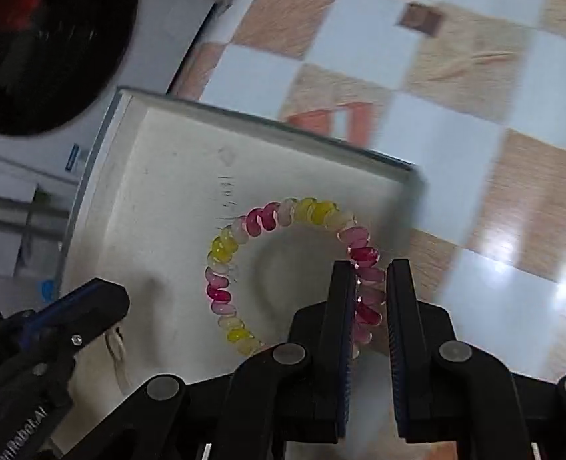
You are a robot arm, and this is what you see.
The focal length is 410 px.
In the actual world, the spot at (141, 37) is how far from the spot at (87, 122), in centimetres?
23.5

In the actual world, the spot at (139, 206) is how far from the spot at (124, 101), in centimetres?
7.2

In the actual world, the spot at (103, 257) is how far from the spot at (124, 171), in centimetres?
6.6

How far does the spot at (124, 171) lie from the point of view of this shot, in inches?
11.2

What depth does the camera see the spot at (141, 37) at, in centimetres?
85.4

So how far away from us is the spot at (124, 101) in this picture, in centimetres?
26.1

